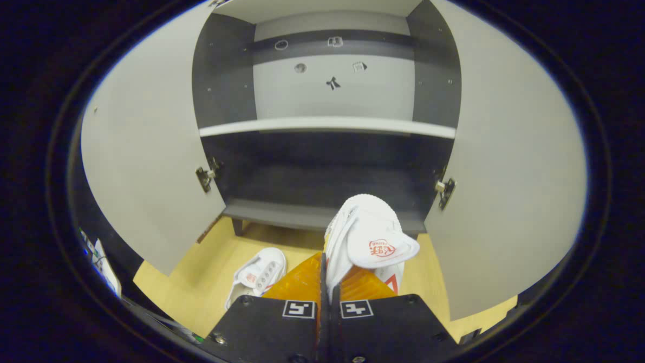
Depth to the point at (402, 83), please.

37.8cm

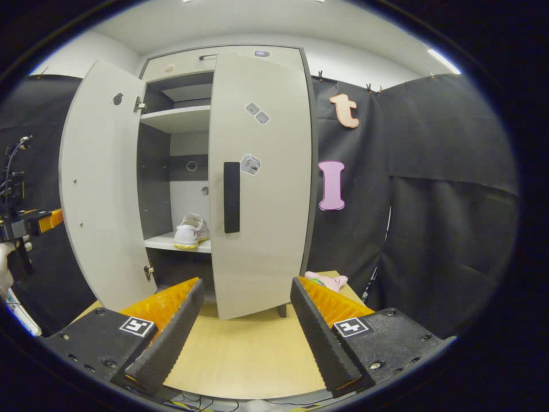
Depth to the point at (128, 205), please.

37.9cm

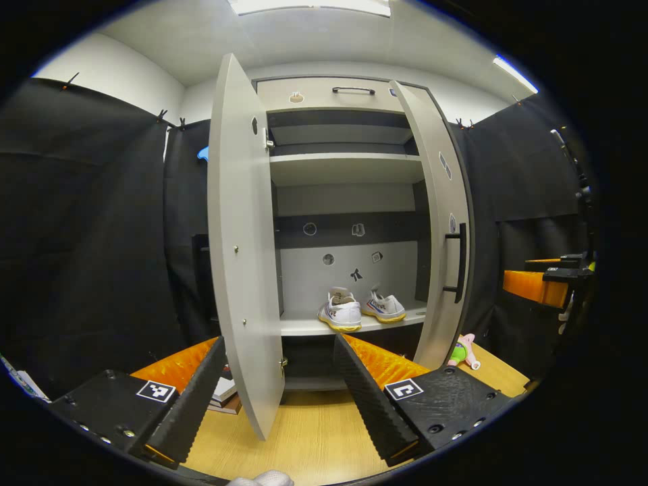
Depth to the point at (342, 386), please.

52.5cm

